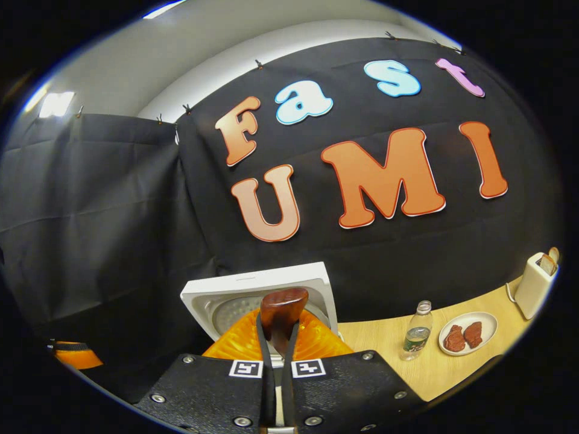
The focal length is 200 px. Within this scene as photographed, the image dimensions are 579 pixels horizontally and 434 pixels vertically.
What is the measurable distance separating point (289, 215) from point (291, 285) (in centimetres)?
51.2

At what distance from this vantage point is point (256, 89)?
69.5 cm

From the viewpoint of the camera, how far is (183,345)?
0.584m

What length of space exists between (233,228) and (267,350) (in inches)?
32.67

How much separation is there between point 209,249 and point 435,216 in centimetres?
100.3

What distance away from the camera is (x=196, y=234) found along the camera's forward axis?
0.900m

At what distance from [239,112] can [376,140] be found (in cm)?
61.2

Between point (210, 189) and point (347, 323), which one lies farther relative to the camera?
point (210, 189)

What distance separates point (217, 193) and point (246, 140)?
32.0cm

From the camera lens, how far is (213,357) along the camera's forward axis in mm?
60

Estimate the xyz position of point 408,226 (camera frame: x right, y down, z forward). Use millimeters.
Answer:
(380, 31, 532)

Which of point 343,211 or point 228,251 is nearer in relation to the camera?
point 343,211

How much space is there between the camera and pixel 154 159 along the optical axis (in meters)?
0.783

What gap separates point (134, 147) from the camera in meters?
0.683

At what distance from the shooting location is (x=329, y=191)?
63.2 centimetres

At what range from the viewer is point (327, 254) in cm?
67.1

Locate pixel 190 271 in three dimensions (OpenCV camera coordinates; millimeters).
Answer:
(-462, 292, 792)

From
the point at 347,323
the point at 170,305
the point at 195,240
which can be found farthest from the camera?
the point at 195,240

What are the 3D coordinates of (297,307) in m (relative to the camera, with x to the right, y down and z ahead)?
(0.005, 0.060, 0.102)

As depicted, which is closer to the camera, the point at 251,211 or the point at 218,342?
the point at 218,342

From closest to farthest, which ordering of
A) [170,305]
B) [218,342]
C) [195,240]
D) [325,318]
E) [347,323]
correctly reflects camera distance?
[218,342] → [325,318] → [347,323] → [170,305] → [195,240]

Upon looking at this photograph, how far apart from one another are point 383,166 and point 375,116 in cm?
20.1

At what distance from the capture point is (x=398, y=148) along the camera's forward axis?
0.504 m
